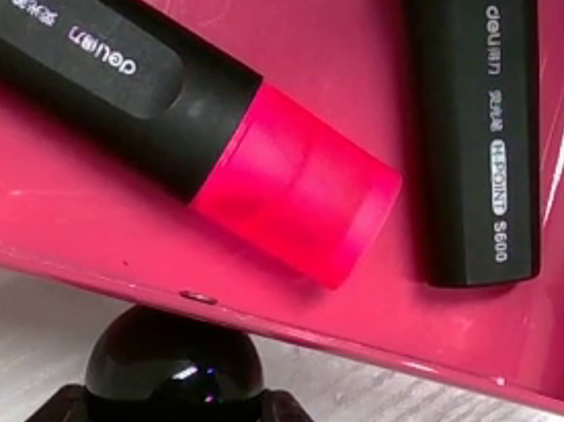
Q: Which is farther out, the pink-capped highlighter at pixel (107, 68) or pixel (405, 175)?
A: Pixel (405, 175).
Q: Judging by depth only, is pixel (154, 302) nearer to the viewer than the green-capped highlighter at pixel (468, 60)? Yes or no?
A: Yes.
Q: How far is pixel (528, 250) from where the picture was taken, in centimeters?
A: 16.3 centimeters.
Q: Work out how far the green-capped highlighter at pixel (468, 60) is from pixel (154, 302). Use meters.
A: 0.076 meters.
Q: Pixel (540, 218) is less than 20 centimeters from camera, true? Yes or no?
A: Yes.
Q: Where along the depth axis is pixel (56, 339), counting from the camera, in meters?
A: 0.152 meters.
